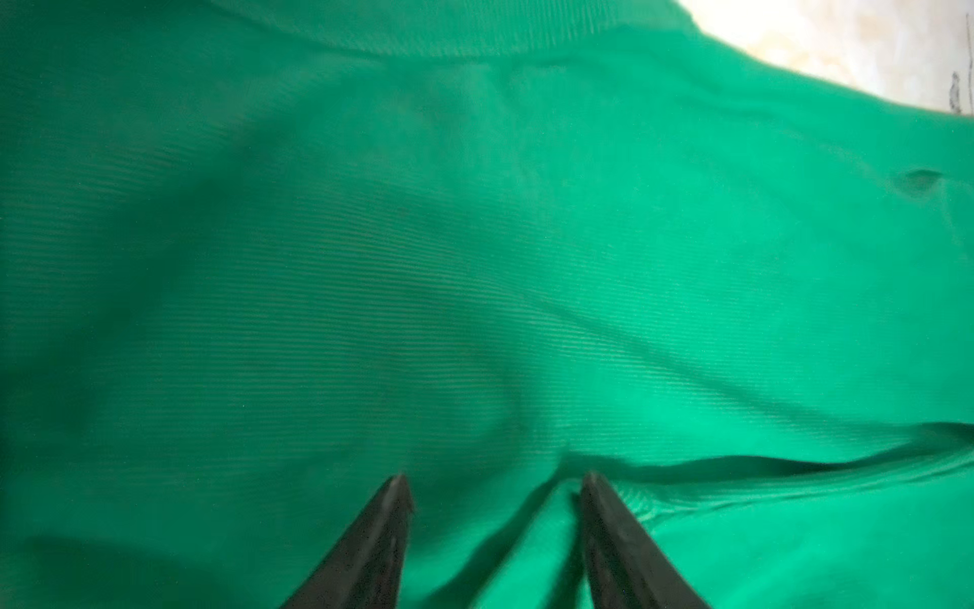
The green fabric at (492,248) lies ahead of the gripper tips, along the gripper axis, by 0.05 meters.
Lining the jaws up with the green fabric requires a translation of 0.00 meters to the right and 0.05 meters up.
